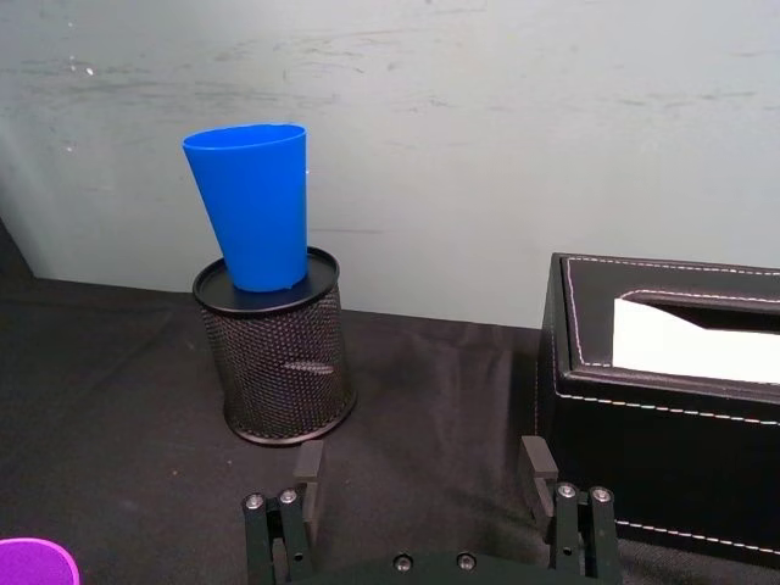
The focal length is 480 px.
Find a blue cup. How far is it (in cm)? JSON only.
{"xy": [248, 167], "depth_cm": 22.5}
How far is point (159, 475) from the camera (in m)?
0.275
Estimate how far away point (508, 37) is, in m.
0.562
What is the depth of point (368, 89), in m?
0.626
